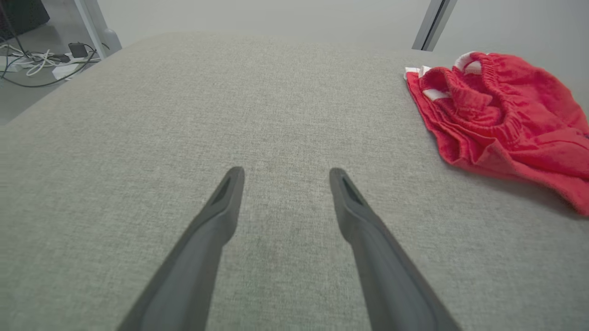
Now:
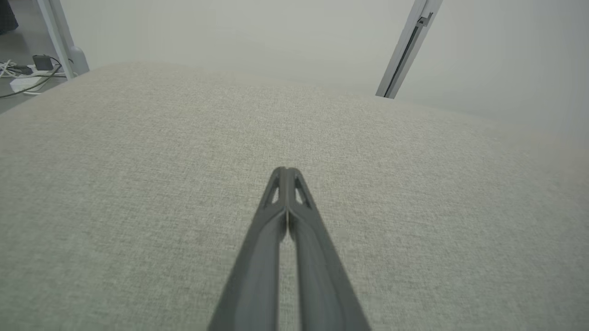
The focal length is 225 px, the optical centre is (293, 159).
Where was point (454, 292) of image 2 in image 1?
[518, 214]
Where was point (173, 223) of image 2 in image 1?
[244, 158]
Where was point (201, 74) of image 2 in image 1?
[238, 36]
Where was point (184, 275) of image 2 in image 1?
[262, 198]
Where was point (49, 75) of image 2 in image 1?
[85, 61]
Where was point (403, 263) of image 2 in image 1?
[465, 189]
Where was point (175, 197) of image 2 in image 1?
[240, 138]
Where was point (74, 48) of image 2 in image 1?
[108, 30]
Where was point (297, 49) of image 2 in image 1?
[325, 8]
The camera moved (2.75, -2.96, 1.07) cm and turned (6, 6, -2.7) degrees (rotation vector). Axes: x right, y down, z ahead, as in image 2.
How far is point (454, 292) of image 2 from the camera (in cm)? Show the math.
In image 1: (518, 214)
Lens distortion: too large to triangulate
Estimated depth ≈ 14.7 cm
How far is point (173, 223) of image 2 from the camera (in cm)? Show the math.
In image 1: (244, 158)
Lens distortion: small
Without the rotation = (244, 158) rotated by (-6, -6, 2.7) degrees = (218, 179)
Parallax in x = 218 - 173 = 45 px
Pixels from centre = 218 - 293 = -75 px
Depth = (focal length × move right - pixels from centre × move ahead) / parallax = (225 × 2.75 - (-75) × 1.07) / 45 = (618.75 - (-80.25)) / 45 = 699 / 45 = 15.5 cm
